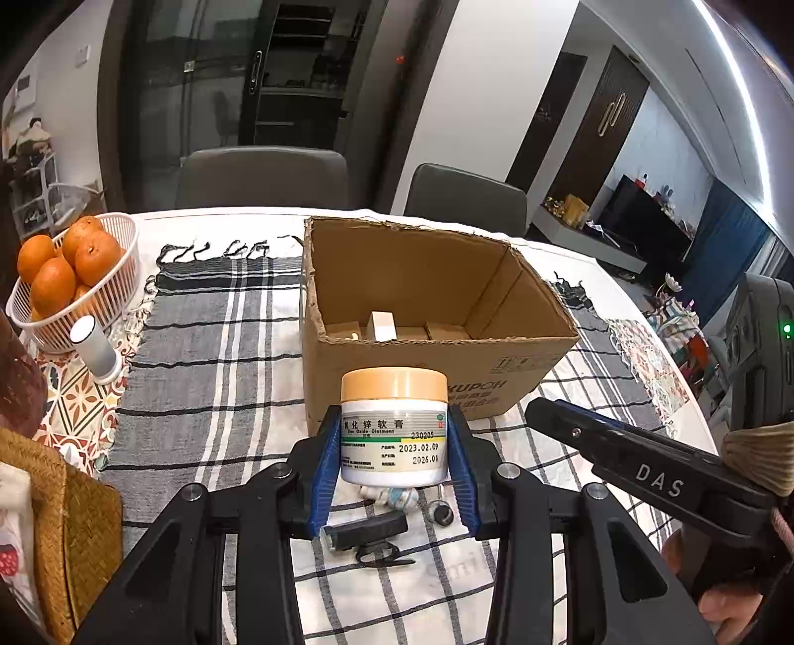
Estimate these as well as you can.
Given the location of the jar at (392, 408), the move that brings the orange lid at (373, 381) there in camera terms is 6 mm to the right, 8 mm down and 4 mm back.
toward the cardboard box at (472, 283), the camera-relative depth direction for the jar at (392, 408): farther
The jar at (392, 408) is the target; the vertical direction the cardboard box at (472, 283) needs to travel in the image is down.
